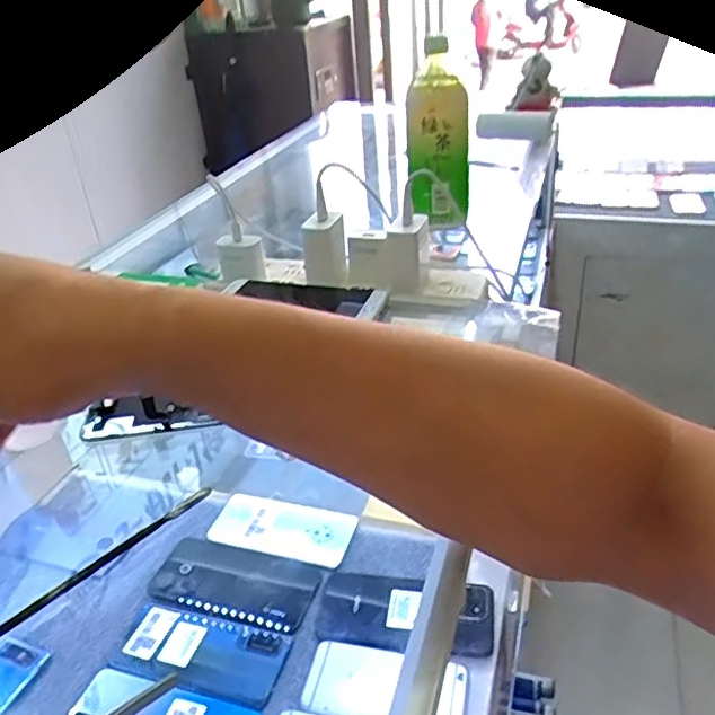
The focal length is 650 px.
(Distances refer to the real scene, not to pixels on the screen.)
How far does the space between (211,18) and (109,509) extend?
1980 mm

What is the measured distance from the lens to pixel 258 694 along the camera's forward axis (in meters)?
0.551

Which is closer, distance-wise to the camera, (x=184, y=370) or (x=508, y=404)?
(x=184, y=370)

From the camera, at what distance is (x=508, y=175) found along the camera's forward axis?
978 mm

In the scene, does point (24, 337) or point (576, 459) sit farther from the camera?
point (576, 459)

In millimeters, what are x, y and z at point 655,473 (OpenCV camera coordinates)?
(132, 51, 289)

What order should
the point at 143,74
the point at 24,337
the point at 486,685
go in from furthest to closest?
the point at 143,74 → the point at 486,685 → the point at 24,337

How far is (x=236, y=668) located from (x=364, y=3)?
7.900ft

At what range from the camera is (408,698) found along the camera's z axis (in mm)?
273

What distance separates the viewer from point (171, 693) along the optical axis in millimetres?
555

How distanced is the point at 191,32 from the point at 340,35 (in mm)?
517

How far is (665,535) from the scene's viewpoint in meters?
0.281

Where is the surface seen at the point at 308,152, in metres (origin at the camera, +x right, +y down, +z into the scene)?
(-0.207, -0.863, 2.747)

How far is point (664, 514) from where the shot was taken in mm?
283

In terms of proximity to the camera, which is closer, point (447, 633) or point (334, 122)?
point (447, 633)

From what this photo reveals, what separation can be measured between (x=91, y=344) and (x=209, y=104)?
228.1cm

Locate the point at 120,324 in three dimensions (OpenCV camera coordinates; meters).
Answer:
(-0.094, -0.013, 0.258)

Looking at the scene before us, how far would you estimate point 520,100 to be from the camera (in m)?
1.174

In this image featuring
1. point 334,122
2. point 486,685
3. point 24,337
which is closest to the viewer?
point 24,337

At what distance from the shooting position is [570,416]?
0.299 m

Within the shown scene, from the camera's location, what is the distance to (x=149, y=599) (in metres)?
0.648

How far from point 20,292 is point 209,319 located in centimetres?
7.3

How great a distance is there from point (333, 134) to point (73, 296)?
100.54 inches
